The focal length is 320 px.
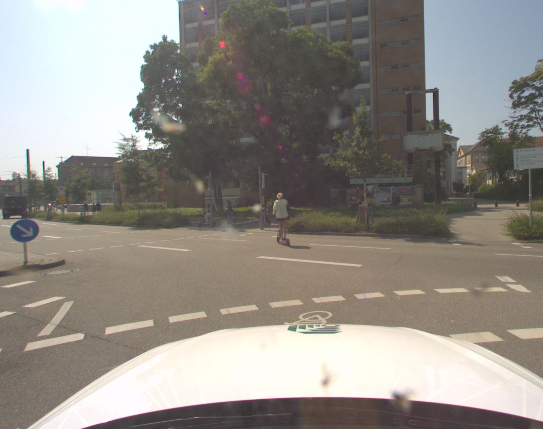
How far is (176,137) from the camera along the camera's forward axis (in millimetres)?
26431

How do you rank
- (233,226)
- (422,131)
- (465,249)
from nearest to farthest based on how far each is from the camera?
(465,249) < (233,226) < (422,131)

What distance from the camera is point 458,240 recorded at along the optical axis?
452 inches

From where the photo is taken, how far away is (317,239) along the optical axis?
13.1 meters

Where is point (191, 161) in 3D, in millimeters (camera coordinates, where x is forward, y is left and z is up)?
(25901, 6114, 4109)

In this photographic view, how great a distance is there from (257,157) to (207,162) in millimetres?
5215

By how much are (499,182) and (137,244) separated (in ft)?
155

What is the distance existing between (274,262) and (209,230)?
1215 centimetres

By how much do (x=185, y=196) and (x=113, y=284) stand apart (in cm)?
4251

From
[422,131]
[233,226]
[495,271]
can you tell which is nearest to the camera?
[495,271]

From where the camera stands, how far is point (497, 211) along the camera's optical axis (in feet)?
67.2

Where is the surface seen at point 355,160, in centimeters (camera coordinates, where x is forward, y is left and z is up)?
(1407, -384, 242)

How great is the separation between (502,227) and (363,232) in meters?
6.41

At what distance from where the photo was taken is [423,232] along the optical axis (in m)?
12.5

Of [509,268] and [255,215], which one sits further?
[255,215]

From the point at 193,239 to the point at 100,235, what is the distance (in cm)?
731

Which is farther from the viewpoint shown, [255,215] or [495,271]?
[255,215]

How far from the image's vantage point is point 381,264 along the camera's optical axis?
7.65m

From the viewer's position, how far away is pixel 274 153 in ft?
85.7

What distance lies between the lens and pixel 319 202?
3652 centimetres

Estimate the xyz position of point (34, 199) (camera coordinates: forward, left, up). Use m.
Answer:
(50.54, 33.53, 2.28)

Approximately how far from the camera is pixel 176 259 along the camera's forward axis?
31.3 ft

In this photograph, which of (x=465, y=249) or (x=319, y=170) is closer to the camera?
(x=465, y=249)
